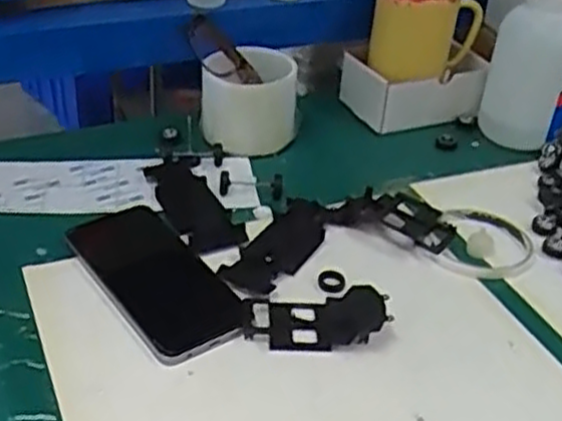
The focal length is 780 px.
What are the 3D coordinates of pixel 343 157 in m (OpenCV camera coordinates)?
(0.061, -0.051, 0.765)

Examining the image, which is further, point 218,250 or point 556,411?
point 218,250

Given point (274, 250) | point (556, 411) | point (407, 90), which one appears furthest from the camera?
point (407, 90)

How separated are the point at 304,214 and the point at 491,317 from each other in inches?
6.62

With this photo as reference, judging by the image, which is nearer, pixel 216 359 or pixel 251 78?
pixel 216 359

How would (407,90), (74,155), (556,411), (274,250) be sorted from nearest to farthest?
(556,411) → (274,250) → (74,155) → (407,90)

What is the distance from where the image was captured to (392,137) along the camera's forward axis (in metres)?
0.781

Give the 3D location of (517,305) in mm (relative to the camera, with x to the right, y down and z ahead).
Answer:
(175, 70, 588)

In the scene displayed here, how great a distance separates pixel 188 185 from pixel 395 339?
0.778ft

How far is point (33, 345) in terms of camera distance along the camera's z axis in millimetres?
502

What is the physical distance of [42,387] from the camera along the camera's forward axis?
0.478 meters

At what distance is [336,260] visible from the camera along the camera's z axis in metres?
0.599

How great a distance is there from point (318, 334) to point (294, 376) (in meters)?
0.041

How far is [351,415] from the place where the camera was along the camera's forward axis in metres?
0.478

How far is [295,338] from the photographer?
532mm

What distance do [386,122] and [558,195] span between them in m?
0.178

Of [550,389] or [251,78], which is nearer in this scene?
[550,389]

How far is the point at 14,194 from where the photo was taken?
64.6 centimetres

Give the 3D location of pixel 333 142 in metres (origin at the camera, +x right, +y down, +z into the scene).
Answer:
(0.052, -0.067, 0.771)

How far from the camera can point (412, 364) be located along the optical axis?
51.7 centimetres

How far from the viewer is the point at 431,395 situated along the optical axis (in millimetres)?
497

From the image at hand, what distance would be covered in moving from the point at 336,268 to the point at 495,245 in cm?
13.4

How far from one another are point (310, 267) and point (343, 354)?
0.297 ft
